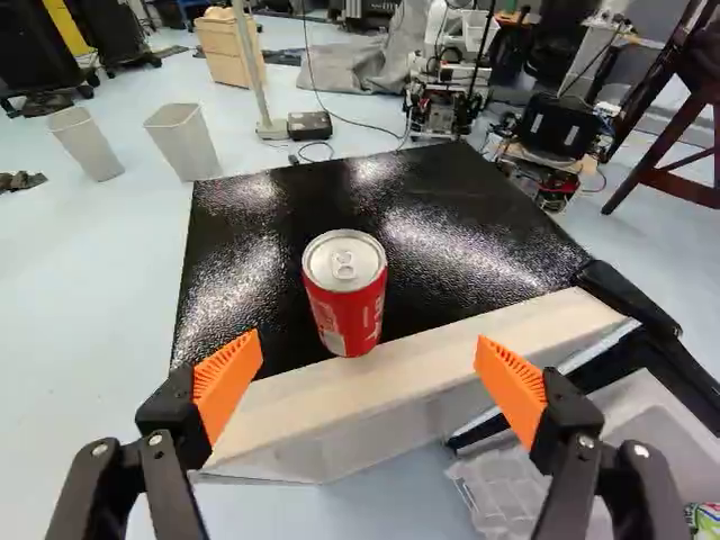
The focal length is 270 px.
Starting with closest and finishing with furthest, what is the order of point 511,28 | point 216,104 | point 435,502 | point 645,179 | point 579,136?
point 435,502, point 579,136, point 645,179, point 511,28, point 216,104

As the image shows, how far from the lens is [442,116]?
206.8 centimetres

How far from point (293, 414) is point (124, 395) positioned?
3.747ft

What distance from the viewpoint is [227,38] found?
2.523 m

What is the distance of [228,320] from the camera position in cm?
26.8

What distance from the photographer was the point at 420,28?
2.253m

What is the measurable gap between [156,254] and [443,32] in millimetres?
2356

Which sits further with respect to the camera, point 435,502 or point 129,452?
point 435,502

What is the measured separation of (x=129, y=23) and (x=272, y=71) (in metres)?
1.705

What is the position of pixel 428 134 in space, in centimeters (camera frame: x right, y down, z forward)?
(46.3, -116.8, 214.4)

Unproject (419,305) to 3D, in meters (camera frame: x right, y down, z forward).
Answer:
(0.051, 0.026, 0.281)

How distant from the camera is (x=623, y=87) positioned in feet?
6.952

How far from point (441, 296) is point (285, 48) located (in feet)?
16.574

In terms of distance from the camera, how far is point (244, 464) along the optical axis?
0.726 ft

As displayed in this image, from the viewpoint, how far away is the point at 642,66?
1998mm

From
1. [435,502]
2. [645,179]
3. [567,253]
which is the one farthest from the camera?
[645,179]

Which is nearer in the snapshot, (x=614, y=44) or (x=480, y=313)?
(x=480, y=313)

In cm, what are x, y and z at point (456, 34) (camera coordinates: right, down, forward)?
(62.3, -178.3, 191.5)

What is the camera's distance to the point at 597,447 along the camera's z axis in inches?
4.06

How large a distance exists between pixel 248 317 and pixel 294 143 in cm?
226.7

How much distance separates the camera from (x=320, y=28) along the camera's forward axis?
463.3 centimetres

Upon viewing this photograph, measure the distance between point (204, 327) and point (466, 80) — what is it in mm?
2285

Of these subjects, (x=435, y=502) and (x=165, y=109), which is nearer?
(x=435, y=502)
